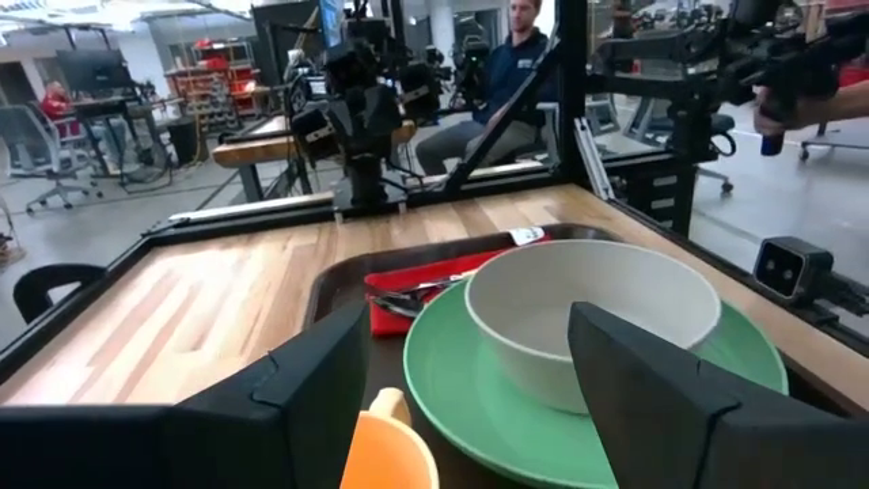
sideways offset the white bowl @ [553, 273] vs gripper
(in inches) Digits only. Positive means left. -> -3.6
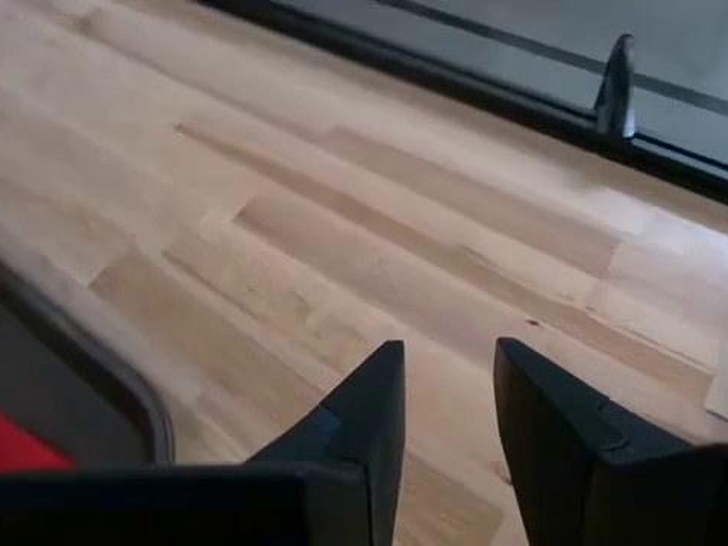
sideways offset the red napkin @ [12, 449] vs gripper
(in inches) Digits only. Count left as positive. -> 8.3
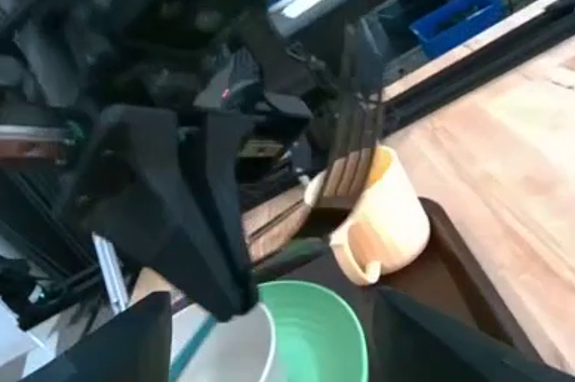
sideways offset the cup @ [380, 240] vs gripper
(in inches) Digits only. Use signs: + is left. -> -4.6
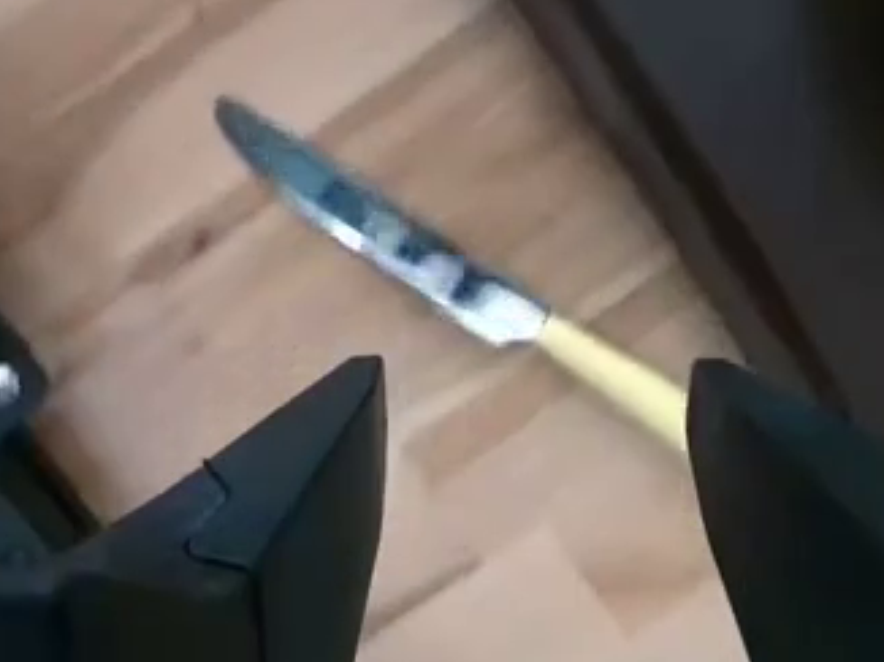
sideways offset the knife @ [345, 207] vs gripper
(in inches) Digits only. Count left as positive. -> 1.8
